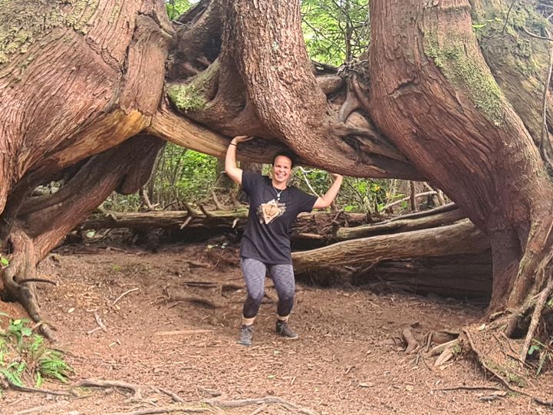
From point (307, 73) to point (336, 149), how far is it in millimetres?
803

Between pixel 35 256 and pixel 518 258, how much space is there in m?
4.80

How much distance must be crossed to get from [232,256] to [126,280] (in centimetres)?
182

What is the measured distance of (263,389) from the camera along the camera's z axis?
4375 mm

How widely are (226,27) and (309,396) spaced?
11.1 ft

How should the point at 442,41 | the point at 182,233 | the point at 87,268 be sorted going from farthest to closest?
1. the point at 182,233
2. the point at 87,268
3. the point at 442,41

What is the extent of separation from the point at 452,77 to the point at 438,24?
19.6 inches

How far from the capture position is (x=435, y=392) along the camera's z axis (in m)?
4.06

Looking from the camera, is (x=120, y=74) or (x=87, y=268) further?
(x=87, y=268)

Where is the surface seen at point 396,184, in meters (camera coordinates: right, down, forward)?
(2.45, -0.47, 12.42)

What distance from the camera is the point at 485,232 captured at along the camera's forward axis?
20.4ft

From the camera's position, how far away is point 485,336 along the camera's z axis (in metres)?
4.48

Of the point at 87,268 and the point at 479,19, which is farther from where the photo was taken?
the point at 87,268

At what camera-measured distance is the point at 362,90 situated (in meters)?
6.16

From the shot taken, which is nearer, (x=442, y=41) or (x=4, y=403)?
(x=4, y=403)

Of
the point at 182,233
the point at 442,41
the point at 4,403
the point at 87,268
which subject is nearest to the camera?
the point at 4,403

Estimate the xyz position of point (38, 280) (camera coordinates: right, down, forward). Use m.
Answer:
(-2.18, 0.67, 5.82)

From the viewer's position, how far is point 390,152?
6.21 metres

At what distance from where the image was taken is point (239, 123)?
20.0 feet

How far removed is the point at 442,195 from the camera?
9.35 m

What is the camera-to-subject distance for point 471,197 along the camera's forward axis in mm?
6071

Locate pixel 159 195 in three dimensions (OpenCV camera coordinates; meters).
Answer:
(-2.18, -0.23, 11.78)

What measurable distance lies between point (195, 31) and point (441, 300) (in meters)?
4.54
